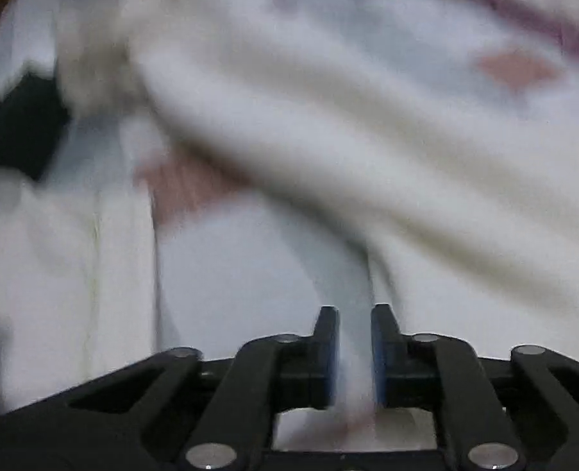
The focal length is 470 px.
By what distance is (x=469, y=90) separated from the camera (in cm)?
33.0

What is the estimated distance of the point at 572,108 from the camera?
11.86 inches

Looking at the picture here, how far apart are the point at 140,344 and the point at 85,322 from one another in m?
0.04

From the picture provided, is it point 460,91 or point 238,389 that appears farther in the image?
point 460,91

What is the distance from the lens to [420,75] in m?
0.35

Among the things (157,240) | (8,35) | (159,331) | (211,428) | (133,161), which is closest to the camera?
(211,428)

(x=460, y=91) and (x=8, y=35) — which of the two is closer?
(x=460, y=91)

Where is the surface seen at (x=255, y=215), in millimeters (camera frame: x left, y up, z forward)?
(19, 11, 269)

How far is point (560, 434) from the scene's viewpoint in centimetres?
5.9

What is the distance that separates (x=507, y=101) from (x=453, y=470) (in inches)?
12.71

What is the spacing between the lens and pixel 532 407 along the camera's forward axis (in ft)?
0.23

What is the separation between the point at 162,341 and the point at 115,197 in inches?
4.37

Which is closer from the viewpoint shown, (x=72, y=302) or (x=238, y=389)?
(x=238, y=389)

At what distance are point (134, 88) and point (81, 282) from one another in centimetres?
18.6

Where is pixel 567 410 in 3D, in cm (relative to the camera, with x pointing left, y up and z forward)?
(-4.3, -2.8, 6.2)

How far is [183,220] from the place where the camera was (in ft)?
0.90

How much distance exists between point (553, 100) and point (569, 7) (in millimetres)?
117

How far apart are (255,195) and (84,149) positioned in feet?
0.52

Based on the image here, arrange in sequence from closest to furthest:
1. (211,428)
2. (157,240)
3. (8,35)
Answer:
(211,428)
(157,240)
(8,35)

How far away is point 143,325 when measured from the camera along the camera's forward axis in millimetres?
218

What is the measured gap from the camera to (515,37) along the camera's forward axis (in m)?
0.38

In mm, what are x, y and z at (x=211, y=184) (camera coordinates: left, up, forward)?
(49, 31, 293)

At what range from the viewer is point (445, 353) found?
90 mm
